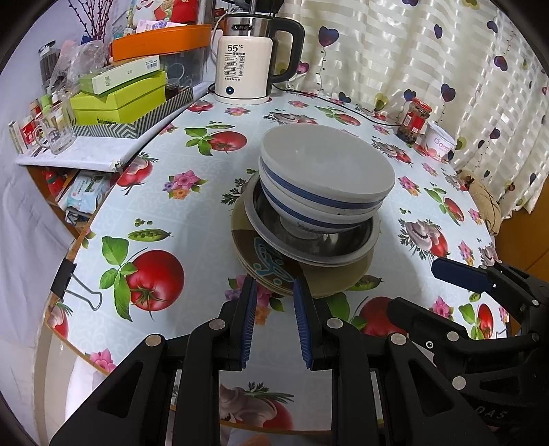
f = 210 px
In this image, is the pot @ x=439, y=141 over 80 centimeters away from the camera? Write 1 for yes and 0 for no.
0
Measure the straight-line distance from the jar @ x=413, y=120 to the steel bowl @ x=319, y=240. Use cm.
51.2 centimeters
Could you estimate how far the steel bowl @ x=319, y=240 is from the camera in cm?
20.1 centimeters
does the surface at x=258, y=324 sit further than 7.5 centimeters away from the lens
Write 1 for yes and 0 for no.
1
Give me the range from the camera to the surface at x=313, y=73. Use cm.
49.3 centimeters
Give me the direct distance from the kettle @ x=244, y=69 to the pot @ x=439, y=141. Use cm.
55.5 centimeters
